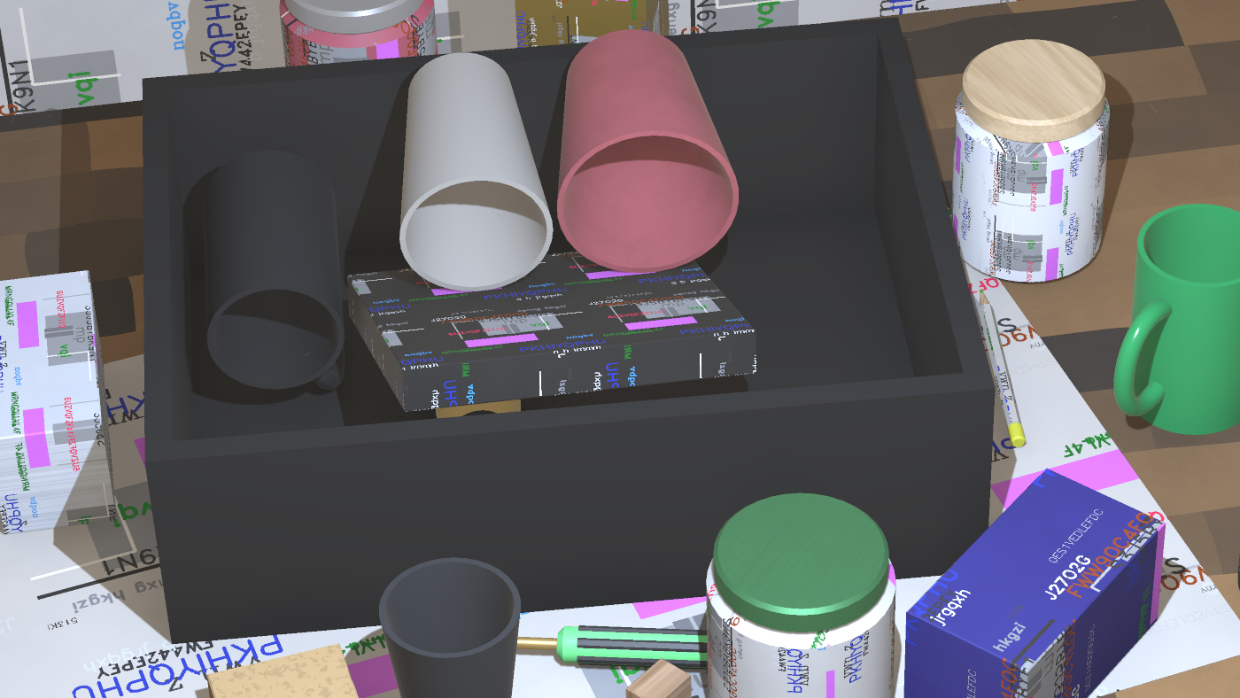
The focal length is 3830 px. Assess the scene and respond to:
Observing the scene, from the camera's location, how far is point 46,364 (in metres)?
1.921

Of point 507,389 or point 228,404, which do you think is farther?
point 228,404

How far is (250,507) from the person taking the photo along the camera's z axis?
1.806 m

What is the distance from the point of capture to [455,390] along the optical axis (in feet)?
6.016

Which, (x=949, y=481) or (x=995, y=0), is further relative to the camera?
(x=995, y=0)

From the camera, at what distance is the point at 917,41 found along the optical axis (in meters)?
2.215

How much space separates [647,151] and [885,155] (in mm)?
131

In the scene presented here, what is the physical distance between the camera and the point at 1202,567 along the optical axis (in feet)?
6.169

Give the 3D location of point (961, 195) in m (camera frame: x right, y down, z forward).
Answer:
(0.181, -0.082, 2.031)

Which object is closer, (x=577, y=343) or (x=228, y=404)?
(x=577, y=343)

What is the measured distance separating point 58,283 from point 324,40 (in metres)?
0.200

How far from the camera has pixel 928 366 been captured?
1.932 meters

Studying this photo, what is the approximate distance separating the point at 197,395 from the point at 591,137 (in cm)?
26.0

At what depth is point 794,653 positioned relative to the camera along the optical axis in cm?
173.2

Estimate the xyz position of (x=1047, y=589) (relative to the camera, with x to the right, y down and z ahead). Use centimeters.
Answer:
(19.8, 11.2, 177.7)

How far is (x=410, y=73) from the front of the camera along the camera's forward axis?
200.6 cm

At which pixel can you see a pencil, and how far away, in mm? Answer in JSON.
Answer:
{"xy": [1001, 373], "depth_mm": 1982}

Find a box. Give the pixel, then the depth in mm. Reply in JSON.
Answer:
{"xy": [1039, 599], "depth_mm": 1773}

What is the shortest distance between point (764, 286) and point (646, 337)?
204 mm
